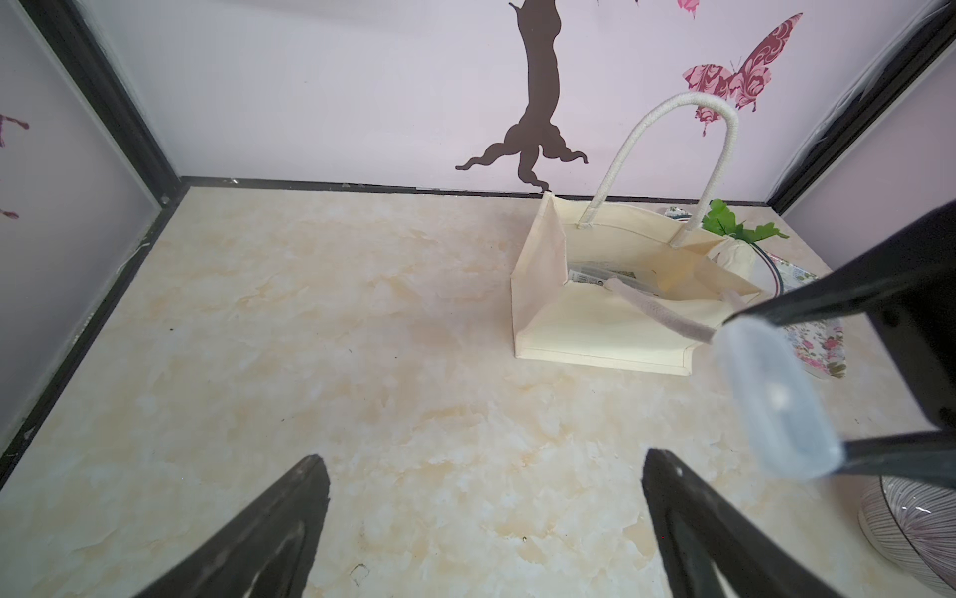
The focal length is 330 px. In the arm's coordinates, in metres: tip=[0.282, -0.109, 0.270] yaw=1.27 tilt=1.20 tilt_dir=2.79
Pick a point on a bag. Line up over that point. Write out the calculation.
Bag: pixel (615, 231)
Going straight down, the gripper lands at: (441, 563)
Error right in the picture ≈ 0.168 m
Error up in the picture ≈ 0.267 m
Picture right, in the arm's axes = (cos(yaw), sin(yaw)) = (cos(1.27), sin(1.27)) = (0.296, 0.955)
Picture up, in the arm's axes = (-sin(yaw), cos(yaw)) = (-0.955, 0.296)
Move = error right * picture right + error up * picture up = 0.168 * (0.296, 0.955) + 0.267 * (-0.955, 0.296) = (-0.205, 0.239) m
Target = tip + move = (0.282, -0.109) + (-0.205, 0.239) = (0.077, 0.130) m
Distance to move = sqrt((-0.205)^2 + 0.239^2) = 0.315 m
Lined up before moving (within 0.02 m)? 0.315 >= 0.02, so no
